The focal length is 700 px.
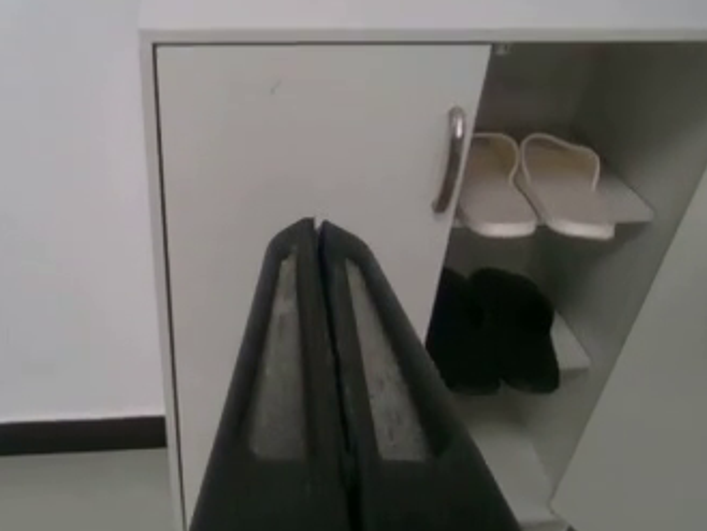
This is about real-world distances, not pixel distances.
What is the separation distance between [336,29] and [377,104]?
0.229ft

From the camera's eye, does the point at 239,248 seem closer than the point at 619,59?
Yes

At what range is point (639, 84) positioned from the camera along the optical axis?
2.644 ft

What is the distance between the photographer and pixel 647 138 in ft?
2.60

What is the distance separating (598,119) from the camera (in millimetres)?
883

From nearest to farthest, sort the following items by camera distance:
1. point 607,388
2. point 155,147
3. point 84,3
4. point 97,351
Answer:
point 155,147, point 84,3, point 607,388, point 97,351

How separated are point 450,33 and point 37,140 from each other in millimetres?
517

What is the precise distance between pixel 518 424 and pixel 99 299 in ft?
2.11

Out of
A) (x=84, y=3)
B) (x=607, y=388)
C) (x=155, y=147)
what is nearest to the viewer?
(x=155, y=147)

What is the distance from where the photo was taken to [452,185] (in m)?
0.60

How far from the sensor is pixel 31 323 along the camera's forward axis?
3.108ft

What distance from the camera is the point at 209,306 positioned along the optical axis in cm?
61.6

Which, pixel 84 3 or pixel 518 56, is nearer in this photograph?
pixel 84 3

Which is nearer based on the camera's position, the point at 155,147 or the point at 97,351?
the point at 155,147

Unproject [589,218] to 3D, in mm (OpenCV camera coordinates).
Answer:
(226, -45, 724)

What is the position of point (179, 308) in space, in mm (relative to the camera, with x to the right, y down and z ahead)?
(-154, 38, 607)

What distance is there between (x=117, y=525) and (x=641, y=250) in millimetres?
811

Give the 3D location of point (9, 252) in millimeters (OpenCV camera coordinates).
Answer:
(-449, -17, 873)

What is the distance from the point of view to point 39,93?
0.77m

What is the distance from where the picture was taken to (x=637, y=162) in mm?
815

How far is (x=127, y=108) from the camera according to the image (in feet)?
2.55

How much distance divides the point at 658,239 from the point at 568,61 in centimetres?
25.5

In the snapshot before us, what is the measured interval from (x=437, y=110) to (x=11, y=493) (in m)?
0.89
